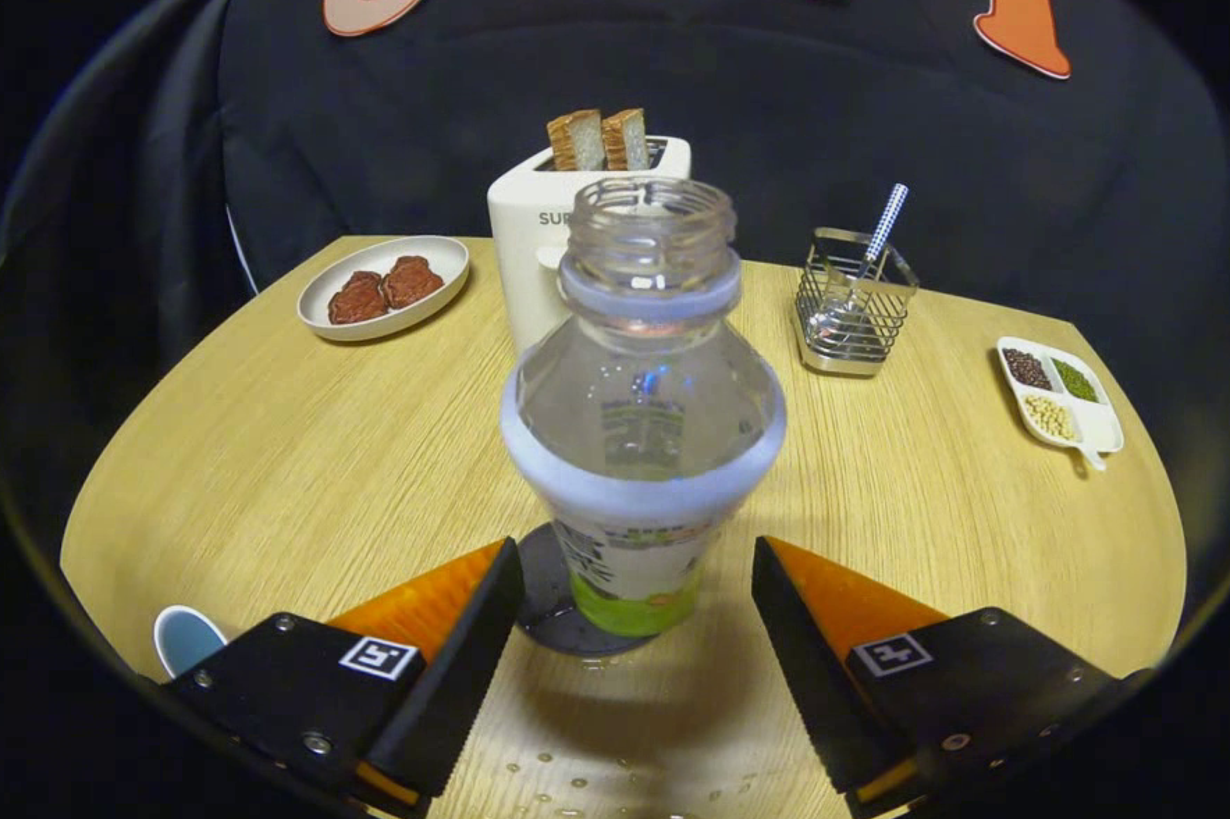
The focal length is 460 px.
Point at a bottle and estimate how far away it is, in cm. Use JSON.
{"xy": [643, 422], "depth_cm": 8.8}
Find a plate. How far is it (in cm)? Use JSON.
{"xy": [438, 248], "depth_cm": 47.7}
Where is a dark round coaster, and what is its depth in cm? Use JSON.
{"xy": [550, 616], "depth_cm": 16.7}
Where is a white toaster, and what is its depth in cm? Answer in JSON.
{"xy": [532, 196], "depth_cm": 23.3}
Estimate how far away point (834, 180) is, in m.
0.416
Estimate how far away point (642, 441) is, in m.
0.089
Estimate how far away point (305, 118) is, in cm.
47.7
